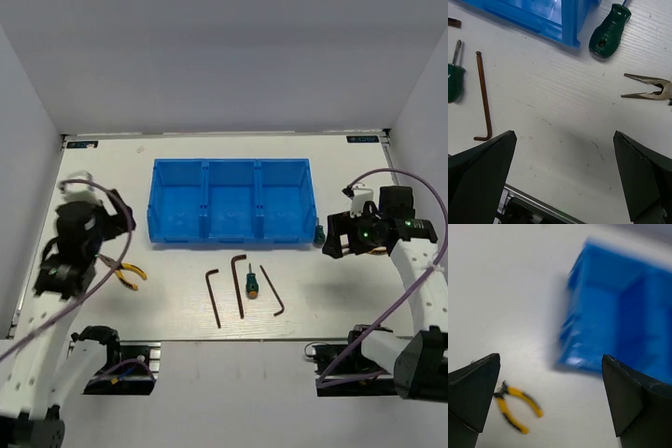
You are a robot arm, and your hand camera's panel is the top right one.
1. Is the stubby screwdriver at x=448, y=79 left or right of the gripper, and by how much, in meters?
left 0.179 m
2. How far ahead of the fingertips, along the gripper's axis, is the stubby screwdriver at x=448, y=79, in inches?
approx. 5.0 in
